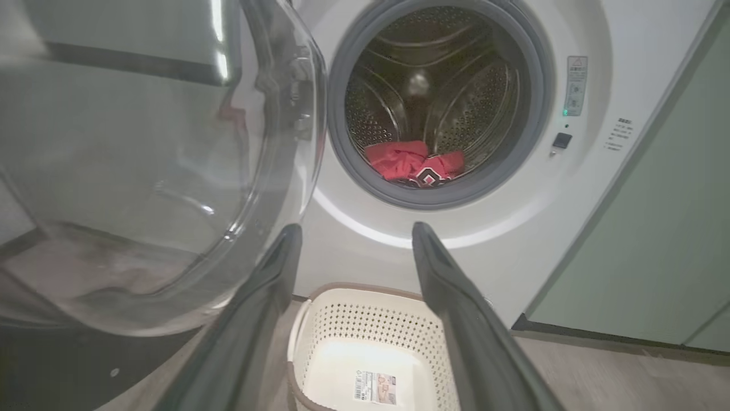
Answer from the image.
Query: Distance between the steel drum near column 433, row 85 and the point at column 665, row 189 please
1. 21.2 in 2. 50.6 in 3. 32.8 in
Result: 1
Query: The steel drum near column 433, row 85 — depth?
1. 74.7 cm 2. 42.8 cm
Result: 1
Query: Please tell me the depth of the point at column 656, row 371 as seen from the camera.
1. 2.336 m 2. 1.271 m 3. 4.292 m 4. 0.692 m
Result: 4
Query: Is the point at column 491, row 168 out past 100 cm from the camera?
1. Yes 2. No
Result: 2
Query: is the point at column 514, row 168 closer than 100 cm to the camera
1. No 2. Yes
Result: 2
